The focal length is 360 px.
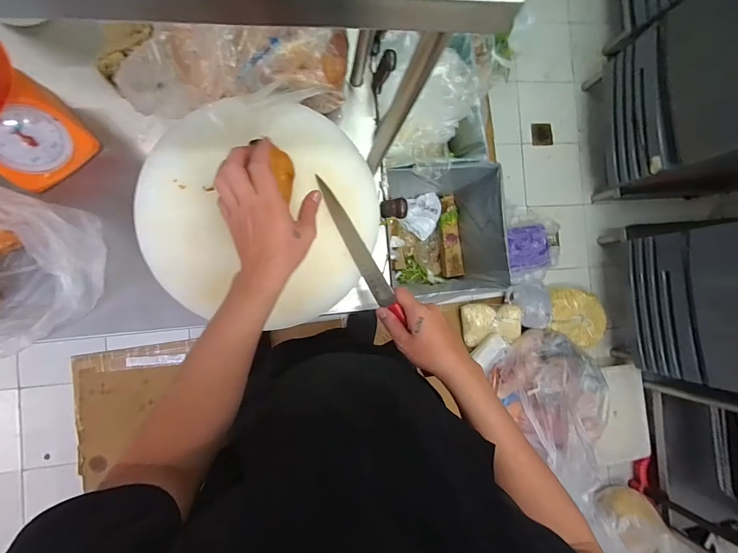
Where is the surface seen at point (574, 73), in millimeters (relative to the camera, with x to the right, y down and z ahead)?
(1051, -1037, 1820)

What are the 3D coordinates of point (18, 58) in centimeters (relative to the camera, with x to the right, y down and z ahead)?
(-66.3, -41.2, 67.3)

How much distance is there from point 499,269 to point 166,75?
0.864m

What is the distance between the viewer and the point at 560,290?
1600 millimetres

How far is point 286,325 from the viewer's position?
529mm

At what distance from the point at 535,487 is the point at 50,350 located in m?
1.698

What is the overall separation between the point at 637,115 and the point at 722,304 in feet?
2.523

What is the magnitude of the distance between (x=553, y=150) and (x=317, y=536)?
75.54 inches

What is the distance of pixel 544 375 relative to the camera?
1489 mm

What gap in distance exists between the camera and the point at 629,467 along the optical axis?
69.88 inches

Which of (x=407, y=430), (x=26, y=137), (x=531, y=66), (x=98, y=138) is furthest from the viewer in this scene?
(x=531, y=66)

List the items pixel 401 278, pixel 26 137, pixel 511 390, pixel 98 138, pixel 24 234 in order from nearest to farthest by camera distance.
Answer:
pixel 24 234 < pixel 26 137 < pixel 98 138 < pixel 401 278 < pixel 511 390

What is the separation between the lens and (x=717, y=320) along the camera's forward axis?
51.64 inches

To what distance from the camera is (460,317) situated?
1.572m

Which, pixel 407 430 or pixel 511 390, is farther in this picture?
pixel 511 390

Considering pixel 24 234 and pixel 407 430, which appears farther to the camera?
pixel 24 234

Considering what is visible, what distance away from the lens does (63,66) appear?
28.50 inches

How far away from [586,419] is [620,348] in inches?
15.87

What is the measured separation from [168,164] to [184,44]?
0.544ft

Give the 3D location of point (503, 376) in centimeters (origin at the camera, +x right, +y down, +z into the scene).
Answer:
(54.5, 40.7, 144.5)

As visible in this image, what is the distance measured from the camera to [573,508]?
0.420 metres

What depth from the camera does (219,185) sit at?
0.431 m

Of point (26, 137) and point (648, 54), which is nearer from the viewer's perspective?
point (26, 137)
